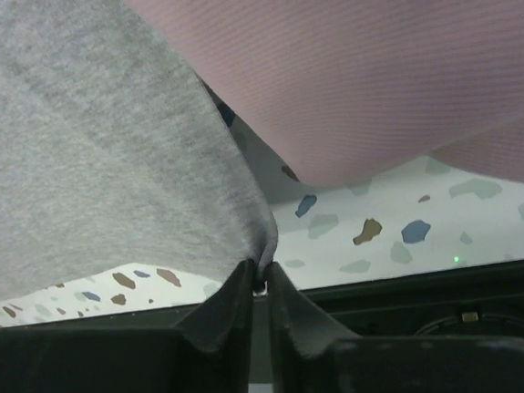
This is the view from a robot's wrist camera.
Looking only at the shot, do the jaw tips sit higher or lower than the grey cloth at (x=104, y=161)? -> Lower.
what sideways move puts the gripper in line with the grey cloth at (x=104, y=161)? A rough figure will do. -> Left: 8cm.
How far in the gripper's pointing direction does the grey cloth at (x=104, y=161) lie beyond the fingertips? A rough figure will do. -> 5cm.
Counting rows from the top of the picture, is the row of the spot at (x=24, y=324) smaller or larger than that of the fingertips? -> Larger.
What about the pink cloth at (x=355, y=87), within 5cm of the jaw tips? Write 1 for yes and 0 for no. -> 0
